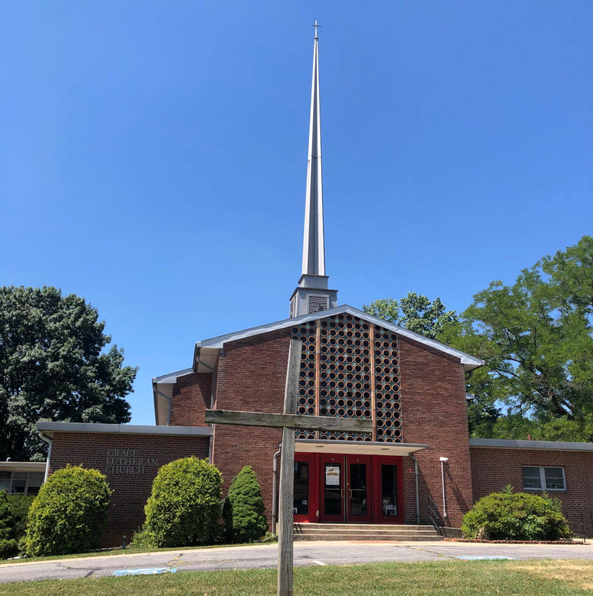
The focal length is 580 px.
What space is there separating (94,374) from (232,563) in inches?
1083

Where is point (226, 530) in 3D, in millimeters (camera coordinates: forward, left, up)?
(16141, 1942, -6478)

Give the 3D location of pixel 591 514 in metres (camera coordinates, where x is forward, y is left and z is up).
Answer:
(21.06, -10.72, -7.86)

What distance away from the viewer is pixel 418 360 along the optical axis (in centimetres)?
2127

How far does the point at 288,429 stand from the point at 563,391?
101 ft

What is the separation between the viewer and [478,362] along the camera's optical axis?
21.8m

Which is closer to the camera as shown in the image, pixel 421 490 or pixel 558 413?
pixel 421 490

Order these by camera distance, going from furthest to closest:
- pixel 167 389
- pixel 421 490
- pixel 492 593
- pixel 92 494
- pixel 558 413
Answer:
1. pixel 558 413
2. pixel 167 389
3. pixel 421 490
4. pixel 92 494
5. pixel 492 593

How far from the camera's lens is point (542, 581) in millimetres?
9281

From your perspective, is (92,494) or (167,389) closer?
(92,494)

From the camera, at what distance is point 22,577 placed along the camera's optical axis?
10.3m

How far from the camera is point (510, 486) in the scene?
66.5ft

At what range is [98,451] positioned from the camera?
722 inches

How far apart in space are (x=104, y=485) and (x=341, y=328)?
9572mm

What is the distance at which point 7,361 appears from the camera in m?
34.5

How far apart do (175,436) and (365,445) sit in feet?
20.3

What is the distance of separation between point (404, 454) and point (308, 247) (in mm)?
12962

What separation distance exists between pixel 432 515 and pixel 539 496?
3513 millimetres

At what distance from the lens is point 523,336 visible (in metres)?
35.3

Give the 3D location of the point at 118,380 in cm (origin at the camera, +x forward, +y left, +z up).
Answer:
(3825, 1176, -541)

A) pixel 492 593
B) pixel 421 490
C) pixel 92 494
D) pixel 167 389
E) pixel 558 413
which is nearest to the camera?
pixel 492 593

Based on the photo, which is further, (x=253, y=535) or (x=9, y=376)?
(x=9, y=376)

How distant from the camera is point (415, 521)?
63.8ft
